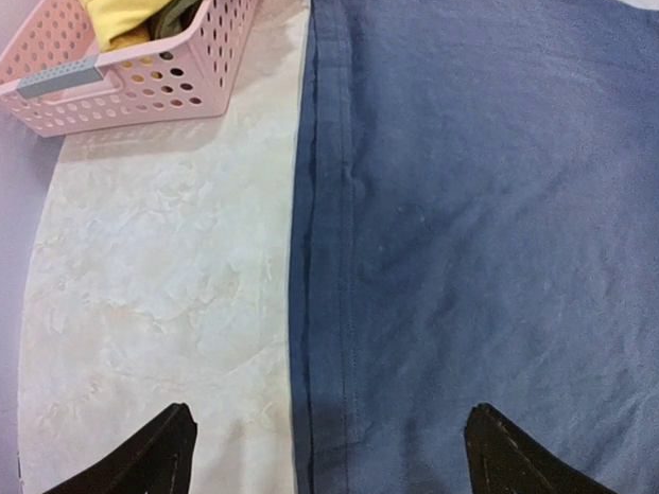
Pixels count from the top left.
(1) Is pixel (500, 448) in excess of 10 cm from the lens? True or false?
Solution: False.
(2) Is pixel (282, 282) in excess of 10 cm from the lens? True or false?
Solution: True.
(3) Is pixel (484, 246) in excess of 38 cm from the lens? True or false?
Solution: False.
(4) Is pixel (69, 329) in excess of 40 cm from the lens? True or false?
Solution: False.
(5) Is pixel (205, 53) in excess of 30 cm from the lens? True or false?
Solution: False.
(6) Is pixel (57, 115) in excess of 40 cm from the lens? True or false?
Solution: False.
